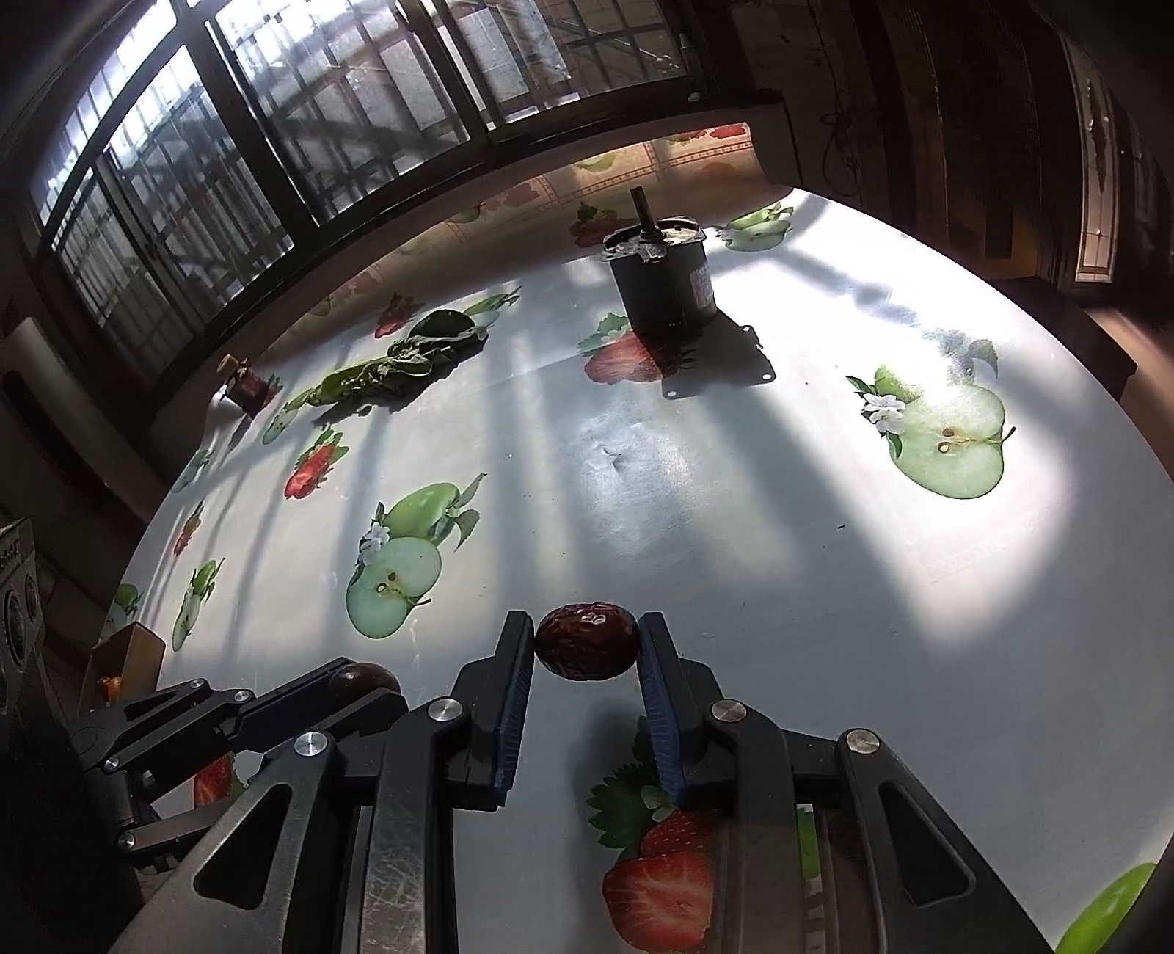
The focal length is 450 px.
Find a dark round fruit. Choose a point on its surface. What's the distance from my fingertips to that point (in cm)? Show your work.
Where the fingertips would meet: at (583, 630), depth ≈ 12.9 cm
Dark round fruit: at (580, 641), depth ≈ 11.4 cm
Ahead = object depth - fingertip depth = 11.4 - 12.9 = -1.5 cm
Right of the fingertips ≈ -0.1 cm
Down from the fingertips ≈ -0.1 cm
Straight-line distance = √(ahead² + right² + down²) = √((-1.5)² + (-0.1)² + (-0.1)²) = 1.5 cm
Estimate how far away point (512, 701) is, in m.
0.09
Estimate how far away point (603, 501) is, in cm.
19.0
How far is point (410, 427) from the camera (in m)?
0.29
